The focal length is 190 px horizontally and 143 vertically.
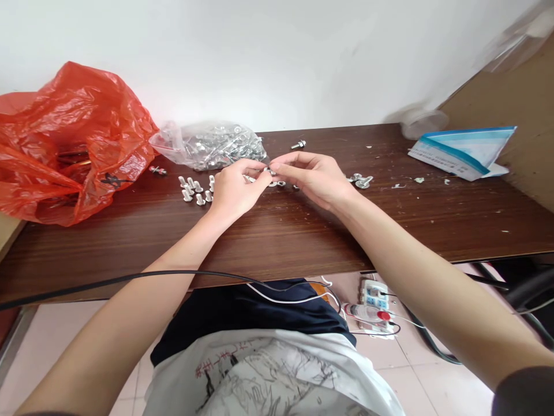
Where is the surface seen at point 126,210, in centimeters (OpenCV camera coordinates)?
(-23.0, 0.5, 24.3)

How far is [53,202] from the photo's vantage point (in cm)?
22.7

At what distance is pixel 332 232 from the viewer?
285mm

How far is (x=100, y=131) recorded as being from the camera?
316 millimetres

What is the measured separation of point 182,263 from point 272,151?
319 mm

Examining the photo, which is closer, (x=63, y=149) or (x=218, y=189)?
(x=218, y=189)

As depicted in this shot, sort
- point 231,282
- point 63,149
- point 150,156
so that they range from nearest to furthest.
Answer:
point 231,282 → point 150,156 → point 63,149

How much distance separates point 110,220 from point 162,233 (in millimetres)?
85

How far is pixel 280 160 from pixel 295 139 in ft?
0.64

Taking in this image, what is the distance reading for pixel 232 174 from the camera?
0.718 ft

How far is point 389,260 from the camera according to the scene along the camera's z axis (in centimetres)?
23.6

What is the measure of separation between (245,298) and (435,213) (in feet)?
1.18

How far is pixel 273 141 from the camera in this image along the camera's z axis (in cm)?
40.9

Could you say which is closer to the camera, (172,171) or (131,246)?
(131,246)

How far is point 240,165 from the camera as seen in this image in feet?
0.77

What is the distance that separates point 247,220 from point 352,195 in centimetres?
13.8

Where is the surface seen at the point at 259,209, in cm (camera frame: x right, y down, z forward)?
(-2.9, 0.3, 28.8)

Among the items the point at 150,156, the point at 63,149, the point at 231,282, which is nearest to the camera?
the point at 231,282

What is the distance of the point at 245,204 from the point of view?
217mm

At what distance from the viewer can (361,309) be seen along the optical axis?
0.78 metres

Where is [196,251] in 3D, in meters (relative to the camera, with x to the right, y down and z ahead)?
(-0.084, 0.060, 0.181)

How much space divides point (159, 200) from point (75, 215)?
0.374 feet
